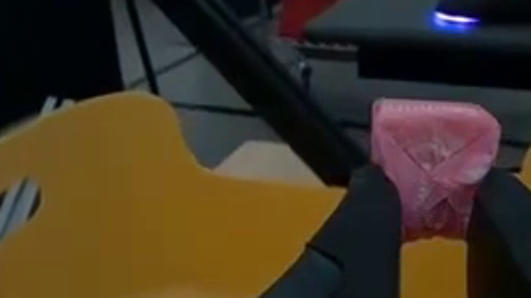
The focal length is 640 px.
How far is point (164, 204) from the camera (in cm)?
34.2
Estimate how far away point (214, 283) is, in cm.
34.7
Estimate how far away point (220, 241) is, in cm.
34.2
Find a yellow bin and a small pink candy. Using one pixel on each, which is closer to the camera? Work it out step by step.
Yellow bin: pixel (152, 245), depth: about 34.5 cm
Small pink candy: pixel (435, 139), depth: about 9.9 cm
Depths: 9.9 < 34.5
Closer to the camera: small pink candy
